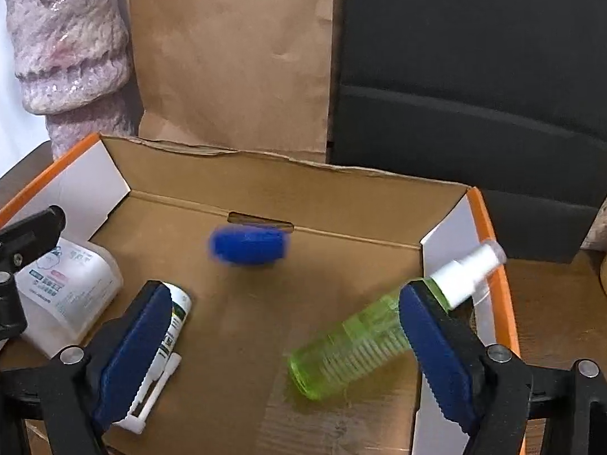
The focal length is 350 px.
<question>Measuring sideways from the black bag at pixel x=500, y=32, which edge of the frame, left or right, could a ruler reach in the shortest distance?</question>
<answer>Right</answer>
<question>From the viewpoint of someone facing the lens, which side is the blue ball on when compared to the purple vase, right or left?</question>
<answer>Left</answer>
<question>Does the purple vase fail to be farther from the camera than the green spray bottle at pixel x=365, y=336?</question>
<answer>No</answer>
<question>If a scanner moves across this frame left to right, which of the green spray bottle at pixel x=365, y=336 or the purple vase gets scanned earlier?</question>
<answer>The purple vase</answer>
<question>If you edit the photo so the green spray bottle at pixel x=365, y=336 and the blue ball trade places, would the green spray bottle at pixel x=365, y=336 then be on the left or right of the blue ball?</question>
<answer>Left</answer>
